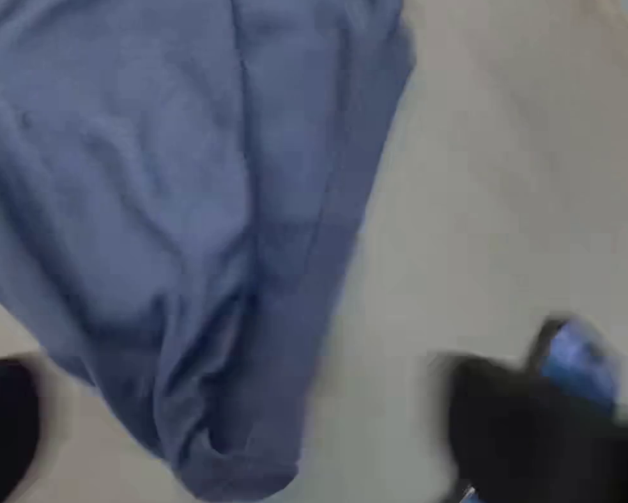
Prompt: Measure the straight-line distance from the spot at 93,476 to the spot at 401,118. (Unit: cm) Round it. Write numbers in words.
Response: twenty-three centimetres

Prompt: is the spot at 379,493 closer than 6 centimetres to the camera
Answer yes or no.
Response: no

Prompt: Which of the two, the spot at 401,118 or the spot at 93,476, is further from the camera?
Response: the spot at 401,118

Prompt: Give the depth of the spot at 103,69 relative to the camera. (Unit: cm) Round it. Write numbers in words.
Response: fifteen centimetres

Prompt: Work out how far the spot at 73,369 is from the camera's viewpoint. (Unit: cm) Round it. Write numbers in words.
Response: thirteen centimetres

Prompt: Please report the distance between the lens and the spot at 420,459. (Unit: cm) Round it. Write numbers in words.
Response: fifteen centimetres

